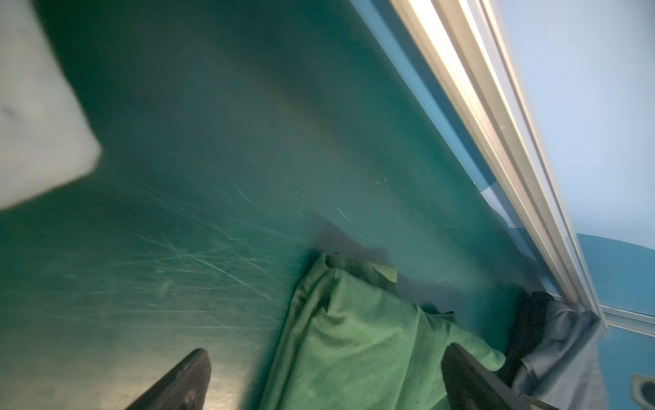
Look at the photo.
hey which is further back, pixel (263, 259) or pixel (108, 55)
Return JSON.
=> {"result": "pixel (263, 259)"}
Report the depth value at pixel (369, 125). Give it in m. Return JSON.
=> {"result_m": 0.205}
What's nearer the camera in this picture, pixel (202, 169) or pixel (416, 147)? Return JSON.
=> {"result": "pixel (202, 169)"}
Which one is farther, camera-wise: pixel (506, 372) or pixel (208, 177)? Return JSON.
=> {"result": "pixel (506, 372)"}
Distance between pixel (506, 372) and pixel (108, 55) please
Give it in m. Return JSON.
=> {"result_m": 0.641}
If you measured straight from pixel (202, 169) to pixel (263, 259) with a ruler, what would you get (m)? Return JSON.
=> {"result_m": 0.067}
